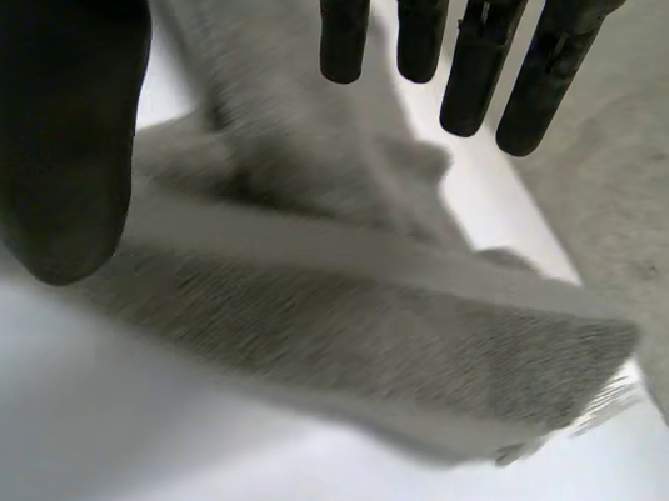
> How far is point 205,415 from me, looking through this camera? (in centimeters) Reply in plain English.
About 18.6 cm.
> What's the camera's distance to point 588,204? (in centimeters) Reply in plain English.
Looks like 63.4 cm.
> Does the camera see point 598,466 from a shorter distance than point 649,221?
yep
> i need the depth for point 522,223
(in centimeters) Reply in plain English.
Close to 58.2 cm.
> Please tell me the depth of point 578,249 as seen from the camera. (in centimeters) Reply in plain English.
Its depth is about 64.1 cm.
